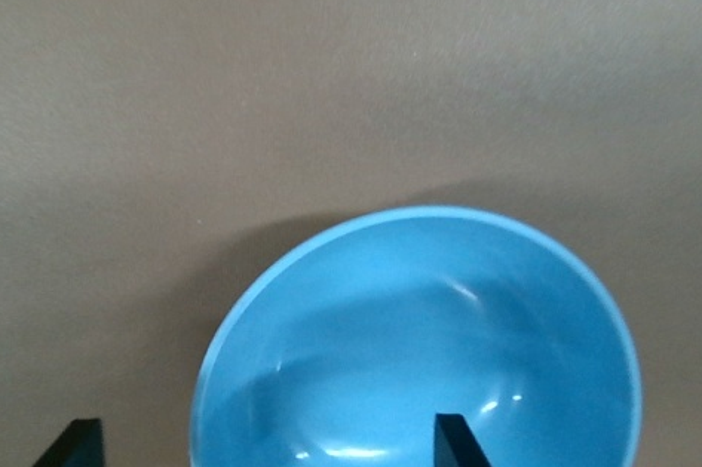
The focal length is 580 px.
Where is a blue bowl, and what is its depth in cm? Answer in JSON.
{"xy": [407, 316], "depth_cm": 20.9}
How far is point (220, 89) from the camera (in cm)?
20.5
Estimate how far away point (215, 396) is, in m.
0.17
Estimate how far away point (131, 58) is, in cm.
20.2
